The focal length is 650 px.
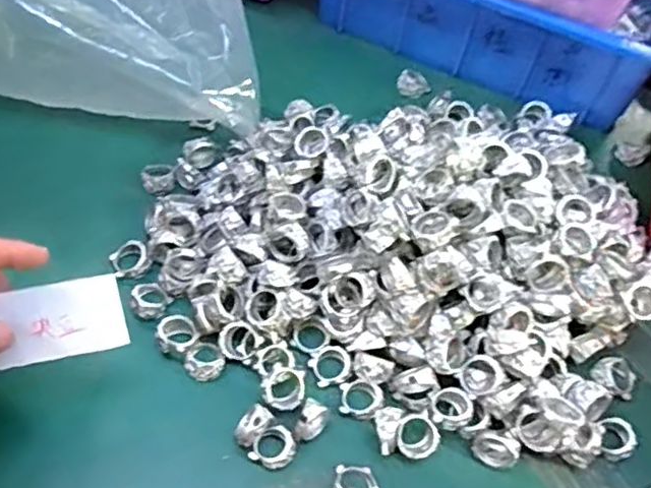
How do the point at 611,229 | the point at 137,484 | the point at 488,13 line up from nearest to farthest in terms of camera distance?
the point at 137,484 → the point at 611,229 → the point at 488,13

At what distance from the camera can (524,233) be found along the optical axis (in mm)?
412

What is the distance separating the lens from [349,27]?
0.594m

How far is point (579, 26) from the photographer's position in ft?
1.648

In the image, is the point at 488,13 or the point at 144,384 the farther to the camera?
the point at 488,13

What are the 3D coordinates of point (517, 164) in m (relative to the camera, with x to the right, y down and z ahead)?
(0.118, -0.049, 0.421)

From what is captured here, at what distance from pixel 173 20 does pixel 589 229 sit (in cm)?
31.5

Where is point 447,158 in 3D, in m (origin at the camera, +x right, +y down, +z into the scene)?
(0.075, -0.054, 0.423)

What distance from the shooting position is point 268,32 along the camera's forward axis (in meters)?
0.634

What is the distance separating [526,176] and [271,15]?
0.312 m

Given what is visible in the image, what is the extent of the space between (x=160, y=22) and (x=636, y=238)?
14.17 inches

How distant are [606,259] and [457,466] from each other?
6.27 inches

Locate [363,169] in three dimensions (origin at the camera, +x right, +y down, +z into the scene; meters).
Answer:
(0.022, -0.046, 0.411)

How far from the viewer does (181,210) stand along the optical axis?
1.406 feet

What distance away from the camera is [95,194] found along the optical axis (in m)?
0.479

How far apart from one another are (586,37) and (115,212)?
0.371 m

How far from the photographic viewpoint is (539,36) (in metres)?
0.521

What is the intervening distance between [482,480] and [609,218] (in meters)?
0.193

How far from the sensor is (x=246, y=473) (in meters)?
0.356

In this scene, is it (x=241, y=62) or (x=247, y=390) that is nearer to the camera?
(x=247, y=390)

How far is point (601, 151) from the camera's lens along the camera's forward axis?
54.7 centimetres

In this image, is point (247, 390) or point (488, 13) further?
point (488, 13)

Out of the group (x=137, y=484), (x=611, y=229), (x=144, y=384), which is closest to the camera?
(x=137, y=484)
